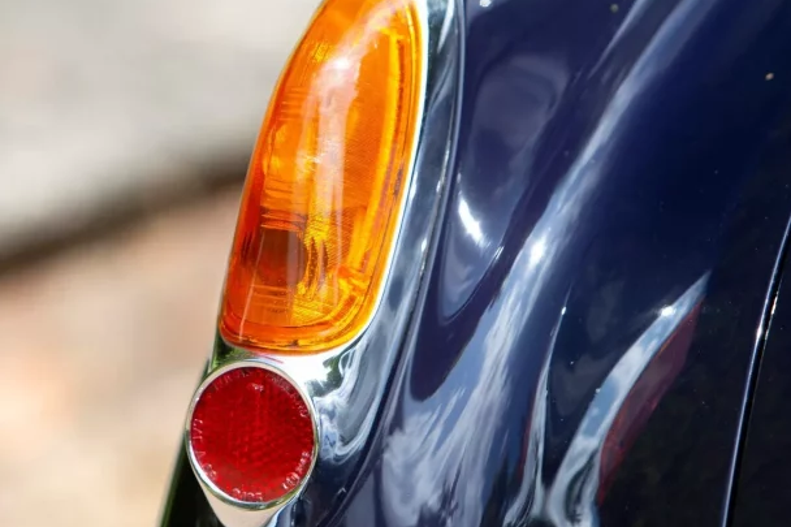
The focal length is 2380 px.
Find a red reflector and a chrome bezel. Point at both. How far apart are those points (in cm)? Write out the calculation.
Red reflector: at (253, 435), depth ≈ 81.6 cm
Chrome bezel: at (402, 272), depth ≈ 80.6 cm
Gap across the image ≈ 7.6 cm
Depth gap = 81.6 - 80.6 = 1.0 cm
Straight-line distance = sqrt(gap across the image^2 + depth gap^2) = sqrt(7.6^2 + 1.0^2) = 7.7 cm
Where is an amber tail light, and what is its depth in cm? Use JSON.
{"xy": [329, 243], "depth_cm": 82.5}
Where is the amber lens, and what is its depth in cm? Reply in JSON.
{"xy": [328, 173], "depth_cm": 82.8}
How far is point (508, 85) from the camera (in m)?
0.816
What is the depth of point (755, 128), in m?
0.797
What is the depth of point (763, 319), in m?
0.779
